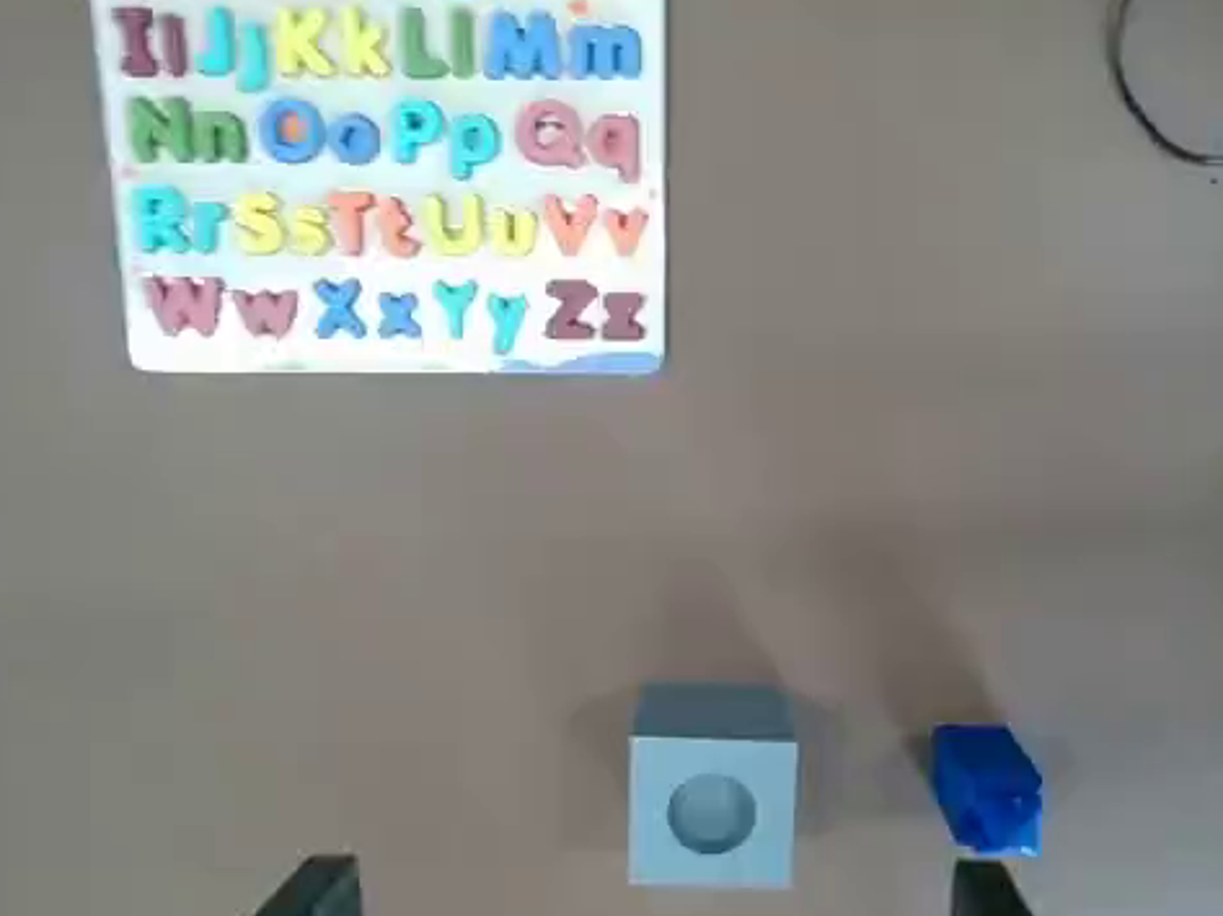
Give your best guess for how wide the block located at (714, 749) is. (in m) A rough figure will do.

0.09 metres or so.

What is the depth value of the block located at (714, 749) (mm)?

543 millimetres from the camera.

